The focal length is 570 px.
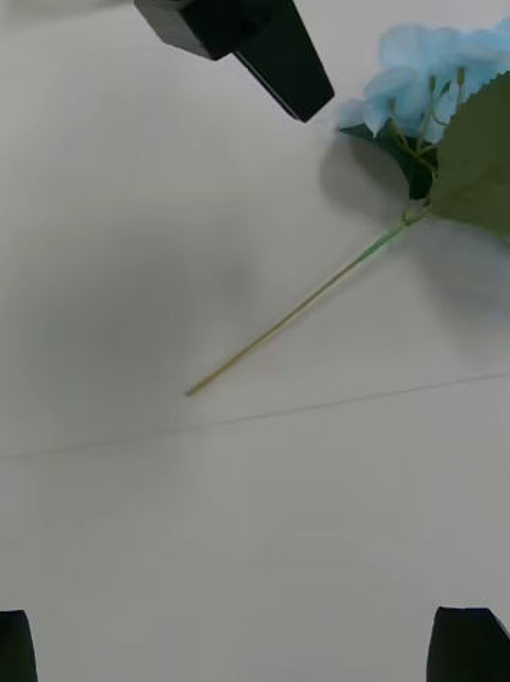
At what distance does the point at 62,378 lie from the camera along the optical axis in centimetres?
34.8

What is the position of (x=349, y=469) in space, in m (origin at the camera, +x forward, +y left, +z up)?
(0.302, -0.049, -0.068)

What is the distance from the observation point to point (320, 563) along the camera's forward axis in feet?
0.925

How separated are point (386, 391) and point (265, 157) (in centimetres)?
19.8

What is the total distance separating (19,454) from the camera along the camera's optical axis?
32.7 centimetres

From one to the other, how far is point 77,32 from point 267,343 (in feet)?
1.262

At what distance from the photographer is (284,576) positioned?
281 millimetres

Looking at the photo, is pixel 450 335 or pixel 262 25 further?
pixel 450 335

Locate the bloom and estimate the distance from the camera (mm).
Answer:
(454, 65), 321 mm

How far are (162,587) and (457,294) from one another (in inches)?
9.22

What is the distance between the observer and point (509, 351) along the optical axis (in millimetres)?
323

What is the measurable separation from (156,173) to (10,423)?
0.209m

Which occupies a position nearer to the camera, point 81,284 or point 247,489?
point 247,489

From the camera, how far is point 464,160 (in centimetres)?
32.4

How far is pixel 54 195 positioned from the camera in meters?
0.424

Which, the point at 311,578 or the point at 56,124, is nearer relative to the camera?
the point at 311,578

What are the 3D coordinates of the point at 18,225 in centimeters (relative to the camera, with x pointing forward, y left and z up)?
(41.4, 17.8, 8.7)

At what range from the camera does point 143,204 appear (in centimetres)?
40.9
